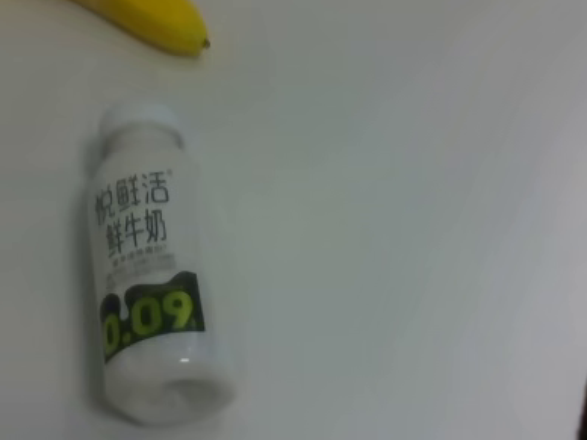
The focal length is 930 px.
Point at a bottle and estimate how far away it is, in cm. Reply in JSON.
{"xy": [165, 375], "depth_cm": 35.3}
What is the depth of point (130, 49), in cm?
50.9
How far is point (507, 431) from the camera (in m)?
0.391
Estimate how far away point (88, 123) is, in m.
0.479
